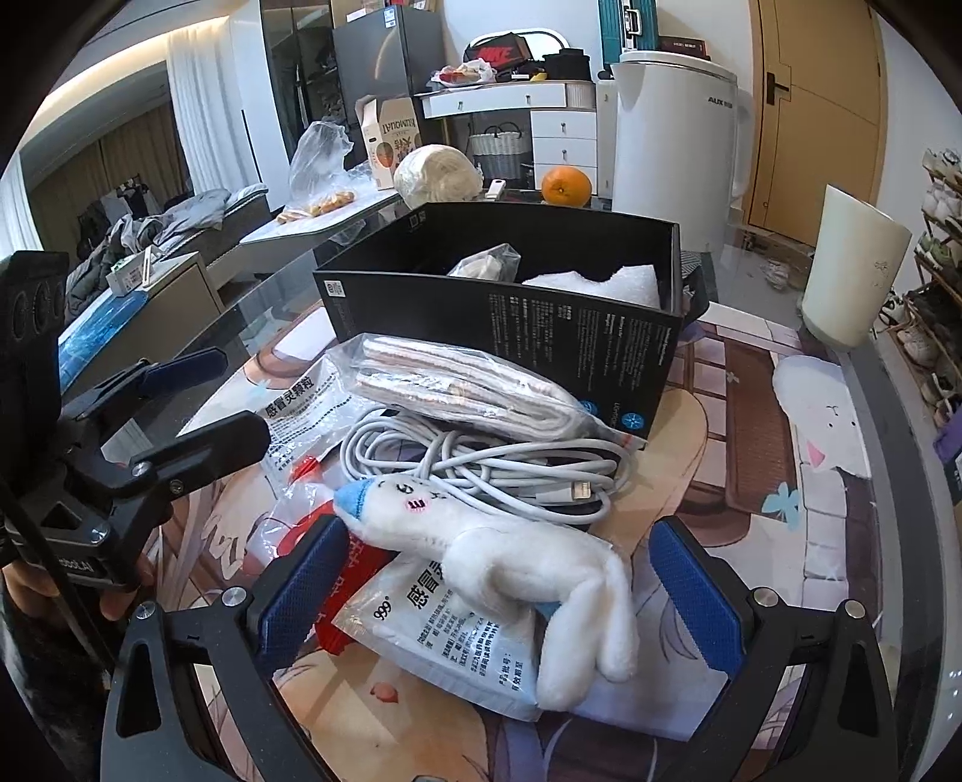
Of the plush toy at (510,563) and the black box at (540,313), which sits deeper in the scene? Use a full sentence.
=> Of the two, the plush toy at (510,563) and the black box at (540,313), the farther is the black box.
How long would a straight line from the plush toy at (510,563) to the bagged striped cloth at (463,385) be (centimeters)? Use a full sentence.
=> Measured point to point, the plush toy at (510,563) and the bagged striped cloth at (463,385) are 6.2 centimeters apart.
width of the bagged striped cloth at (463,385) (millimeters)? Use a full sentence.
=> The bagged striped cloth at (463,385) is approximately 24 millimeters in width.
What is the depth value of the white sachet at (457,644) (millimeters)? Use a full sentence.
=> The white sachet at (457,644) lies at roughly 98 millimeters from the camera.
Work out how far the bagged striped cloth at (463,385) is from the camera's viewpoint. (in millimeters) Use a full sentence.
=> The bagged striped cloth at (463,385) appears at a camera distance of 125 millimeters.
